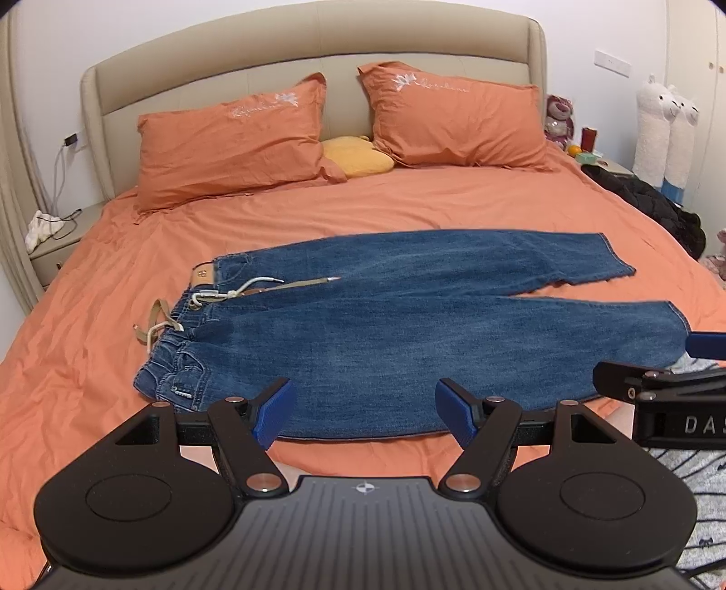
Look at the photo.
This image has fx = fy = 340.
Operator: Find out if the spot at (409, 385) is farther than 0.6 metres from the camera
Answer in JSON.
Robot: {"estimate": false}
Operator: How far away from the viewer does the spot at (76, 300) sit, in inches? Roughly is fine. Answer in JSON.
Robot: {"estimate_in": 22}
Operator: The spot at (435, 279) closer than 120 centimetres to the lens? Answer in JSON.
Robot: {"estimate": true}
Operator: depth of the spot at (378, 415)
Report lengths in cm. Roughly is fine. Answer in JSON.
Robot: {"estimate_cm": 37}
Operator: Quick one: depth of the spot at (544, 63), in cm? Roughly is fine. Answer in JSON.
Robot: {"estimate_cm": 97}
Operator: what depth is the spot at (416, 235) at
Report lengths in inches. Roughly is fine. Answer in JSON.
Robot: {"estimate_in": 26}
